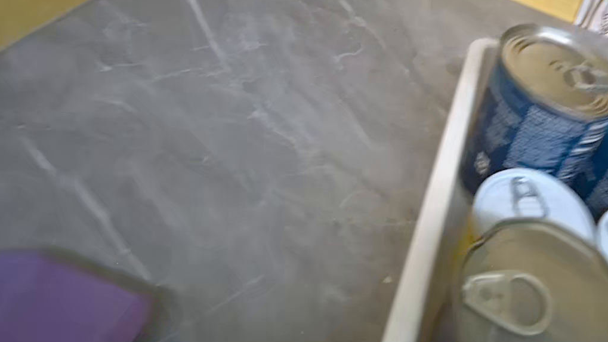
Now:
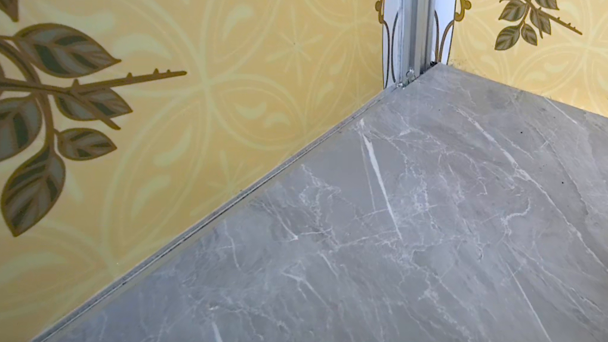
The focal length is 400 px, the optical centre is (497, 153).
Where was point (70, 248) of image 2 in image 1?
out of view
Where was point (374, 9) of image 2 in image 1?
out of view
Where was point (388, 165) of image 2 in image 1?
[211, 6]
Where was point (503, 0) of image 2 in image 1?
out of view
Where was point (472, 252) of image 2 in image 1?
[302, 83]
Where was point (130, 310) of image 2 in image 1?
out of view
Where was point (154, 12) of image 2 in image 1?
out of view
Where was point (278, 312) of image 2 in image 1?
[99, 129]
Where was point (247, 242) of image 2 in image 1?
[47, 71]
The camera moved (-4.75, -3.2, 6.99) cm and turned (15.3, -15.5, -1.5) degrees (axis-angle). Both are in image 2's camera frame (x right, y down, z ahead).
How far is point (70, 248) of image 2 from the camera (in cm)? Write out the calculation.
In image 1: out of view, so can't triangulate
Depth ≈ 24.4 cm
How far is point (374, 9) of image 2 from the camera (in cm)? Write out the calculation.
In image 1: out of view, so can't triangulate
Depth ≈ 46.9 cm
